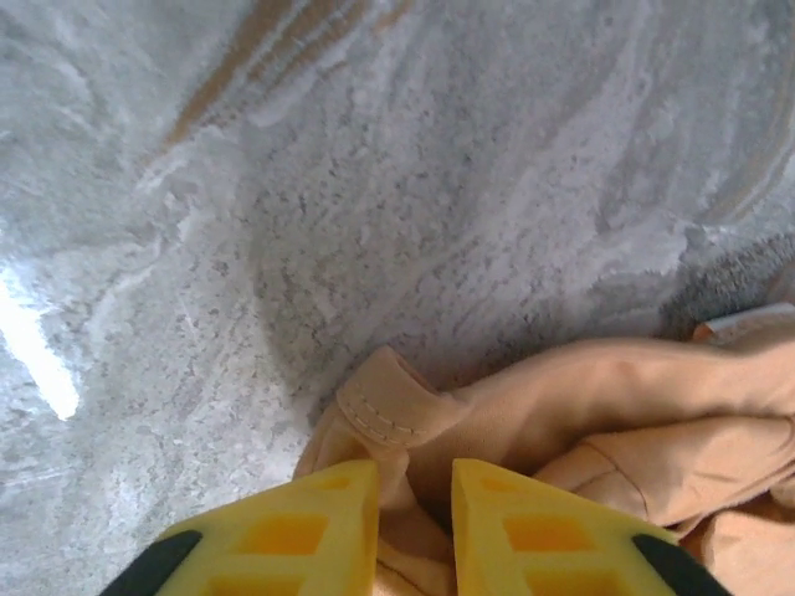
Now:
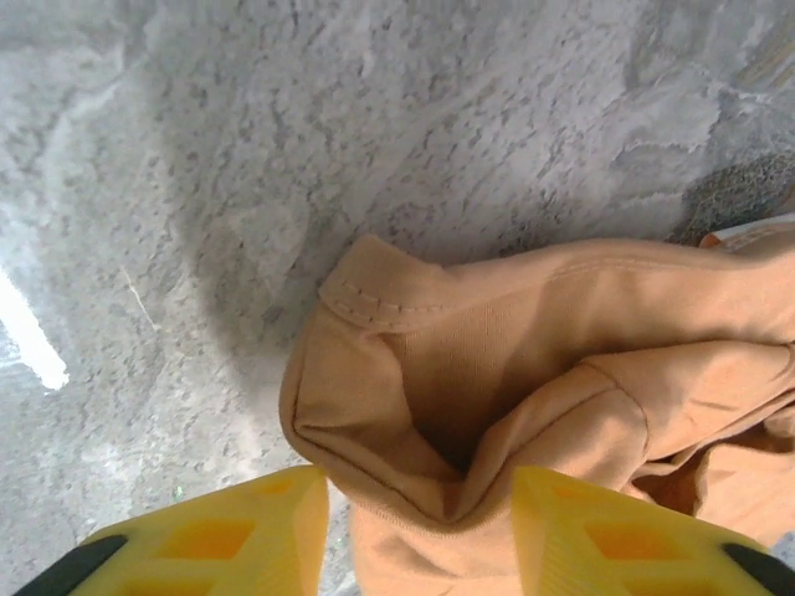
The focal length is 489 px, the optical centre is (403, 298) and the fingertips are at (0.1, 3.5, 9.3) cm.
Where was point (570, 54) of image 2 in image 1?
[545, 212]
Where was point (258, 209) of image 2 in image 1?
[270, 347]
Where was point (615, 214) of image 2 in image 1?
[595, 328]
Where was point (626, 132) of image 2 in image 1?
[601, 265]
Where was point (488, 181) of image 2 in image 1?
[475, 312]
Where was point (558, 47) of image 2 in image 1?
[533, 208]
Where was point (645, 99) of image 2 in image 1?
[616, 239]
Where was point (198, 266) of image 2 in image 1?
[215, 393]
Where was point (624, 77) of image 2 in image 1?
[595, 224]
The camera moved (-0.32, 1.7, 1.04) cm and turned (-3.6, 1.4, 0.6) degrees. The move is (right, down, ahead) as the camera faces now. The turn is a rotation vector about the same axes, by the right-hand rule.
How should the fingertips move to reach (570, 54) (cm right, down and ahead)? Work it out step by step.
Match in image 1: (545, 212)
Lens distortion: small
With the camera's turn undone = (545, 212) rotated by (3.6, -1.4, -0.6) degrees = (533, 179)
Shift in y = 179 − 54 = 125 px
Pixels from centre = 179 − 298 = -119 px
Depth = (focal length × move down − pixels from centre × move ahead) / shift = (489 × 1.7 − (-119) × 1.04) / 125 = (831.3 − (-123.76)) / 125 = 955.06 / 125 = 7.6 cm
Right of the camera = (x − centre x) × depth / focal length = (570 − 403) × 7.6 / 489 = 2.6 cm
Down from the camera = (y − centre y) × depth / focal length = (54 − 298) × 7.6 / 489 = -3.8 cm
From the fingertips = (right, down, depth) − fingertips = (2.6, -3.8, 7.6) − (0.1, 3.5, 9.3) = (2.5, -7.3, -1.7) cm
Would the fingertips close on that exact spot? no
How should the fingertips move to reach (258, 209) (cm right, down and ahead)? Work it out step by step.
Match in image 1: (270, 347)
Lens distortion: small
With the camera's turn undone = (270, 347) rotated by (3.6, -1.4, -0.6) degrees = (258, 318)
Shift in y = 318 − 209 = 109 px
Pixels from centre = 318 − 298 = 20 px
Depth = (focal length × move down − pixels from centre × move ahead) / shift = (489 × 1.7 − 20 × 1.04) / 109 = (831.3 − 20.8) / 109 = 810.5 / 109 = 7.4 cm
Right of the camera = (x − centre x) × depth / focal length = (258 − 403) × 7.4 / 489 = -2.2 cm
Down from the camera = (y − centre y) × depth / focal length = (209 − 298) × 7.4 / 489 = -1.3 cm
From the fingertips = (right, down, depth) − fingertips = (-2.2, -1.3, 7.4) − (0.1, 3.5, 9.3) = (-2.3, -4.8, -1.9) cm
Would the fingertips close on that exact spot? no
